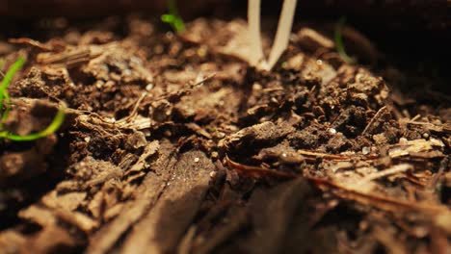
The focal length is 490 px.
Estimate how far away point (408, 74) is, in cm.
12.9
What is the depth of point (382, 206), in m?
0.095
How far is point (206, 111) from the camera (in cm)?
11.9
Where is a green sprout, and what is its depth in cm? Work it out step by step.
Position in the image: (340, 41)
Edges: (338, 20), (346, 62)
Apparent size = sqrt((346 - 338)^2 + (62 - 20)^2) = 43 px
Actual size: about 1.1 cm
Distance = focal length * actual size / apparent size = 490 * 1.1 / 43 = 12.5 cm
